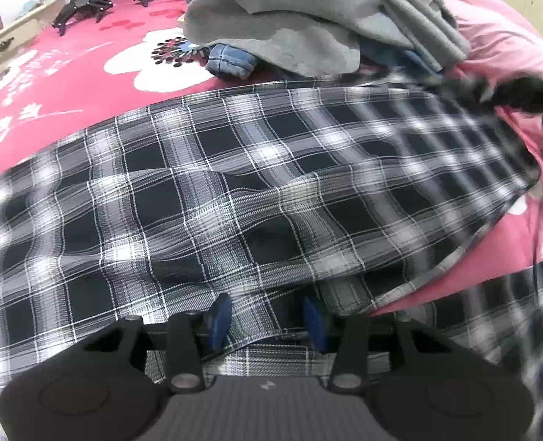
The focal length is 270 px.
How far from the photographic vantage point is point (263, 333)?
14.6 centimetres

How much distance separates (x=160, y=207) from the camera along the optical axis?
0.571 feet

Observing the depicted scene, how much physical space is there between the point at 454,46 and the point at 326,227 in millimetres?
355

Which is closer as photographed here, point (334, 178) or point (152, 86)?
point (334, 178)

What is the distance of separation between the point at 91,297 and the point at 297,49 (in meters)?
0.278

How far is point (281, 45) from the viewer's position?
23.7 cm

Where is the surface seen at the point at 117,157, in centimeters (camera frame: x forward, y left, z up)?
(19.2, 12.3, 5.3)

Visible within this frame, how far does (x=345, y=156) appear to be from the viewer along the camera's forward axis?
0.698ft

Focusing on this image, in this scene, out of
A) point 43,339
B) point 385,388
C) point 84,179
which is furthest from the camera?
point 84,179

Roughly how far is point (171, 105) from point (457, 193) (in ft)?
0.911

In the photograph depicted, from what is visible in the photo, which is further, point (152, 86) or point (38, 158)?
point (152, 86)

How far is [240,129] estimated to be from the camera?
21.3 cm

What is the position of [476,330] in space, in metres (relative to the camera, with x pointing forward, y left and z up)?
(0.151, -0.154, -0.079)

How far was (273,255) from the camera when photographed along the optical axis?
16.8cm

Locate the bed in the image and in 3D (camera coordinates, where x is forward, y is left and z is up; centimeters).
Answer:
(63, 85), at (26.8, 28.8, 19.7)

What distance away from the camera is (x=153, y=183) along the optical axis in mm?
182

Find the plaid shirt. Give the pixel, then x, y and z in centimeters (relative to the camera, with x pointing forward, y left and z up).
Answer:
(228, 192), at (18.1, 2.9, 1.9)

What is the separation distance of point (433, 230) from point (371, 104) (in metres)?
0.145

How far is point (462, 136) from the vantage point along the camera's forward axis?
0.272 meters
